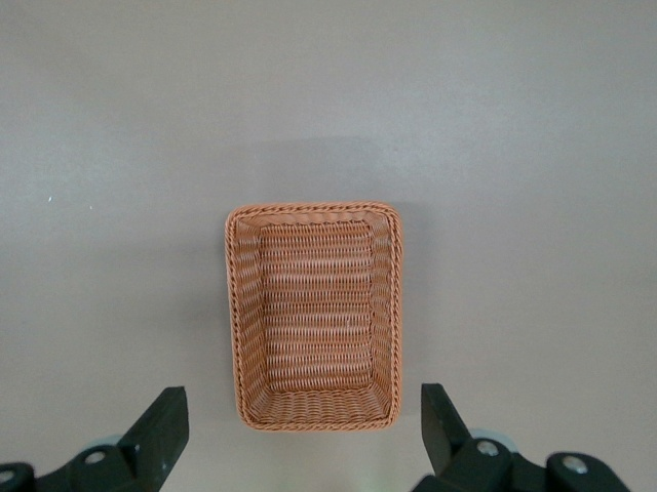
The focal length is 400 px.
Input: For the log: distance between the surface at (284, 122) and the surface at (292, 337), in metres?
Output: 0.333m
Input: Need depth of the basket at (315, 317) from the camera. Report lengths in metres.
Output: 0.629m
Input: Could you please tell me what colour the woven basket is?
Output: Orange-brown
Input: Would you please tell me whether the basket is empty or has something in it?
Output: The basket is empty.
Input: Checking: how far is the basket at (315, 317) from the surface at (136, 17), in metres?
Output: 0.518m
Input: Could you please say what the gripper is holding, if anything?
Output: Nothing
